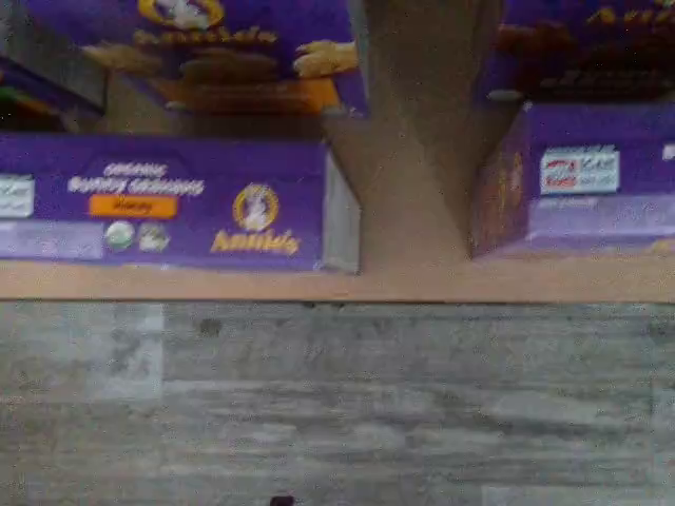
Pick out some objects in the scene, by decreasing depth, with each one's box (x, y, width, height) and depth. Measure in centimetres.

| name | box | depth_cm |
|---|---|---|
| purple snack box | [476, 0, 199, 101] | 32.0 |
| purple snack box | [23, 0, 344, 116] | 31.9 |
| purple snack box | [0, 134, 360, 139] | 23.5 |
| purple snack box | [472, 103, 203, 153] | 21.9 |

